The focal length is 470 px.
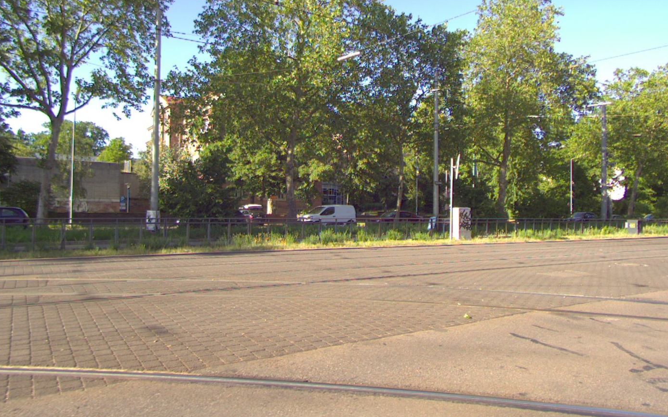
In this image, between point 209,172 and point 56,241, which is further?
point 209,172

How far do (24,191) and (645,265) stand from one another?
36.8m

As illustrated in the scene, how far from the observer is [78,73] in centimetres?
2505

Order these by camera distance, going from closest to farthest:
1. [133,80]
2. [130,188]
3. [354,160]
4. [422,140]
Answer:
[133,80] → [422,140] → [354,160] → [130,188]

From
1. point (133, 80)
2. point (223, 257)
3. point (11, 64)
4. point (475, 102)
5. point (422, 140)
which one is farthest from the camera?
point (475, 102)

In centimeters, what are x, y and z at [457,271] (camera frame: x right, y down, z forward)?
(255, 126, 1028)

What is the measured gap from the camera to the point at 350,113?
29866mm

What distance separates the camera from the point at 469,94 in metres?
41.9

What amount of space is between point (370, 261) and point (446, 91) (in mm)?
26461

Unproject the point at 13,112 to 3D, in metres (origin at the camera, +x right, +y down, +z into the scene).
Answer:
(-16.66, -4.76, 23.15)

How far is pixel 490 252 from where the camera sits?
48.7ft

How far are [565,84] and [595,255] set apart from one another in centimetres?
2876

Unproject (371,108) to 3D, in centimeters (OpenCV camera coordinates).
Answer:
(253, -669, 3314)

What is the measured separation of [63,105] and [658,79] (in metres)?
56.0

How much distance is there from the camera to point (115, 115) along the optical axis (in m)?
28.0

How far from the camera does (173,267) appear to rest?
9382 millimetres

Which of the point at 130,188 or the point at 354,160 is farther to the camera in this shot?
the point at 130,188

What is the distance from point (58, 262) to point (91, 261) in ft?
2.13

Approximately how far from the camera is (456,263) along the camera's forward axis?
38.3 ft

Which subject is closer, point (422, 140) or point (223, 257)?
point (223, 257)

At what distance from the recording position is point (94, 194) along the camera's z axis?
184 ft

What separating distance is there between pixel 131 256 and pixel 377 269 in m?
5.92

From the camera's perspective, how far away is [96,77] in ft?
83.9
